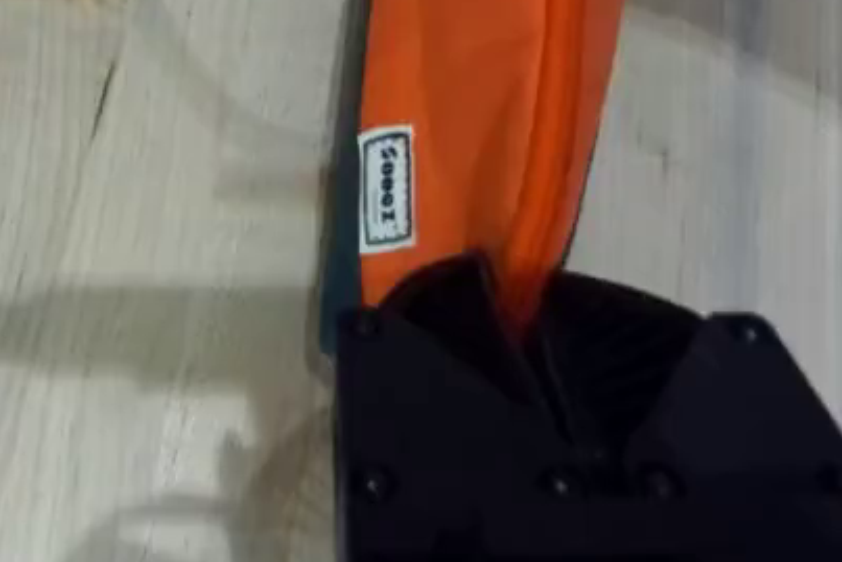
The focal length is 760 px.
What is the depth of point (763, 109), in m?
0.303
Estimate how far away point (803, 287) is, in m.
0.289
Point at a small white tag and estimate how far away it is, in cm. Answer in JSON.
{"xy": [385, 143], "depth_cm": 22.7}
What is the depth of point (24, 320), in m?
0.250
